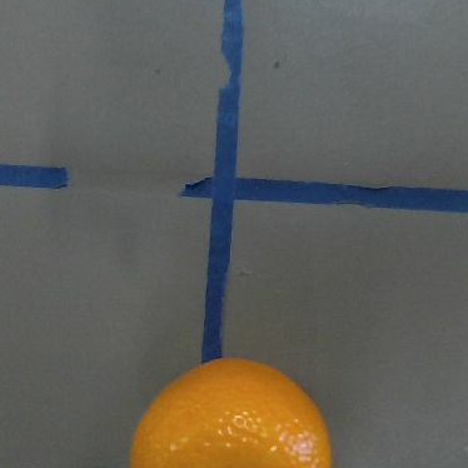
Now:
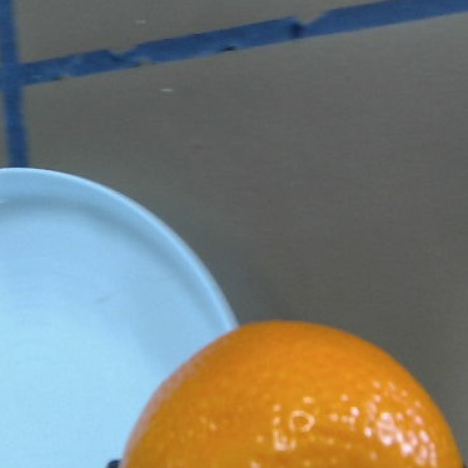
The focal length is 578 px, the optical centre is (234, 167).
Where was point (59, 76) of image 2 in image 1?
out of view
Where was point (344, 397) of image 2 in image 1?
moved
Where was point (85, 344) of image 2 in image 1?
out of view
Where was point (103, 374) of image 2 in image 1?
out of view
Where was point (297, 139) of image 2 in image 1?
out of view
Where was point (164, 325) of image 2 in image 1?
out of view
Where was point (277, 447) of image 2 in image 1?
moved
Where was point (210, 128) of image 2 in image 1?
out of view
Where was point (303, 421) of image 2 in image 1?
moved
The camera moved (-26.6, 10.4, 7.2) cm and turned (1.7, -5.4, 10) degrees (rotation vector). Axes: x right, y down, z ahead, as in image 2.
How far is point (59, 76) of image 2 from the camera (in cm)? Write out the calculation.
Same point in image 1: out of view, so can't triangulate
Depth by eye ≈ 25.5 cm
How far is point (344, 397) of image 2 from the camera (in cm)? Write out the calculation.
Same point in image 1: it moved, so can't triangulate
Depth by eye ≈ 10.8 cm
